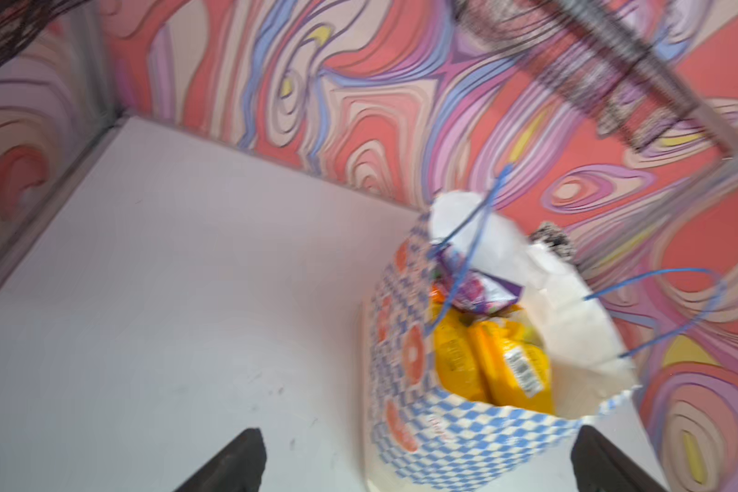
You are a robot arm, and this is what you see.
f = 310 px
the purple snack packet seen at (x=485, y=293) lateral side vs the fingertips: right
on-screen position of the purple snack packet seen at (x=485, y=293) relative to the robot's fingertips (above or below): above
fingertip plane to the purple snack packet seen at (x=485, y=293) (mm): 280
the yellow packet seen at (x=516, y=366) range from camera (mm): 321
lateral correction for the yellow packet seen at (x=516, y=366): right
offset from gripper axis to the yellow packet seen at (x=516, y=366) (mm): 111 right; 138 down
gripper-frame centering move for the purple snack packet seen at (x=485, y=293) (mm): 98 right; 113 down
